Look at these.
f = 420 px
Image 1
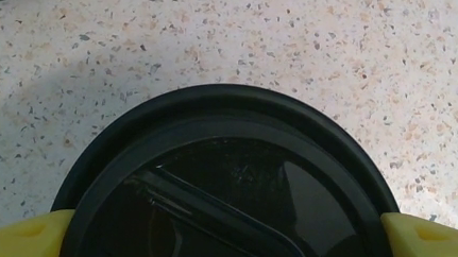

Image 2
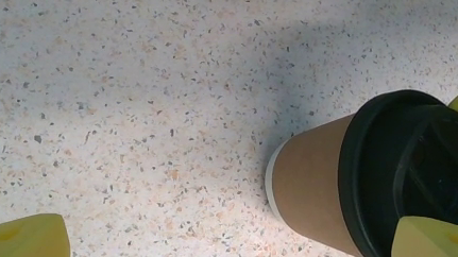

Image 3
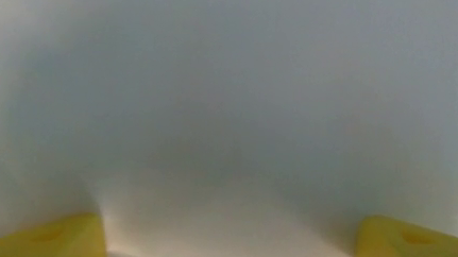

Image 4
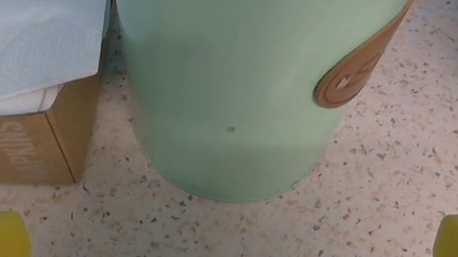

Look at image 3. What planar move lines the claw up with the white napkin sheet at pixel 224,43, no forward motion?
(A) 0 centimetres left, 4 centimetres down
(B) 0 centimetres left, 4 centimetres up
B
